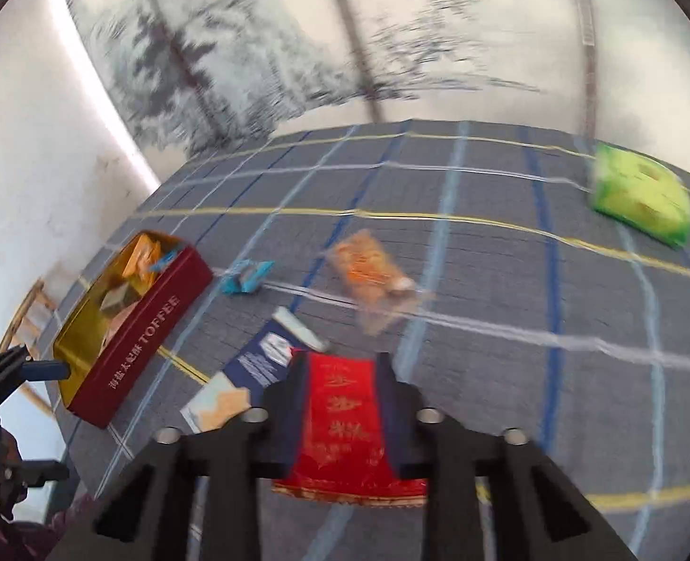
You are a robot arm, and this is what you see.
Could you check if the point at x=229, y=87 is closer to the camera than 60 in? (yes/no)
yes
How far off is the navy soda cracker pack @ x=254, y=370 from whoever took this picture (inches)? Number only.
7.7
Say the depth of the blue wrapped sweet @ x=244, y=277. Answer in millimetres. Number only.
252
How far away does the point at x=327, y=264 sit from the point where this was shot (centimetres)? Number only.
27.1
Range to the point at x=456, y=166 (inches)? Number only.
13.1
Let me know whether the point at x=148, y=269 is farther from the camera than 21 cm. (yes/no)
yes
